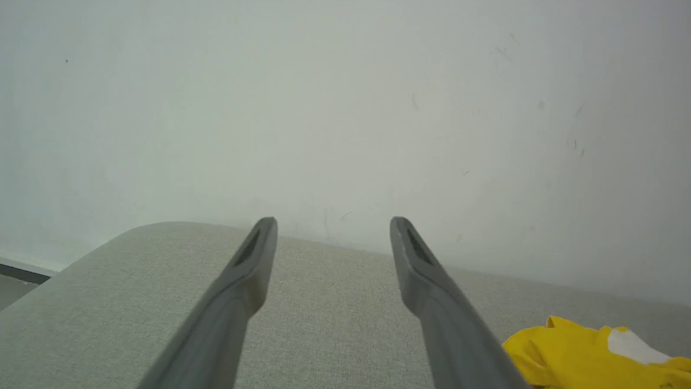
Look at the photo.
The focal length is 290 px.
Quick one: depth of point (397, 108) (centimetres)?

47.5 centimetres

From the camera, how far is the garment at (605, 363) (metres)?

0.202 metres

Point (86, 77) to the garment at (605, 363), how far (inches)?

30.7 inches

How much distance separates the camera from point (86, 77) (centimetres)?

49.1 centimetres

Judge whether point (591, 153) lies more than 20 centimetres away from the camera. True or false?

true

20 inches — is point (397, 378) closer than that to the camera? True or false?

true

